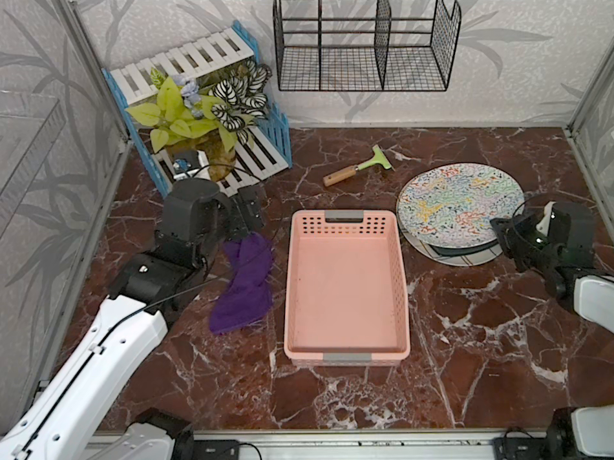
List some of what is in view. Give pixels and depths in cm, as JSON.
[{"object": "black wire basket", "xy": [328, 35], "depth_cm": 107.6}, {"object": "blue white slatted crate", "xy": [127, 82], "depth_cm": 92.6}]
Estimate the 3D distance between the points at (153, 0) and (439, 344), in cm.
89.9
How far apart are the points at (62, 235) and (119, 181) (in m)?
0.182
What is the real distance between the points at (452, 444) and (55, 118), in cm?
83.4
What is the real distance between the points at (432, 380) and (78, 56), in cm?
99.0
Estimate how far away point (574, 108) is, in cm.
122.8
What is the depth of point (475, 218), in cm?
95.2
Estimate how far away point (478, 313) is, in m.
0.923
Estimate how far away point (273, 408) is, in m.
0.810
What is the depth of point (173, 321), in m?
0.538
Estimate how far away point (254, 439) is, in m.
0.790
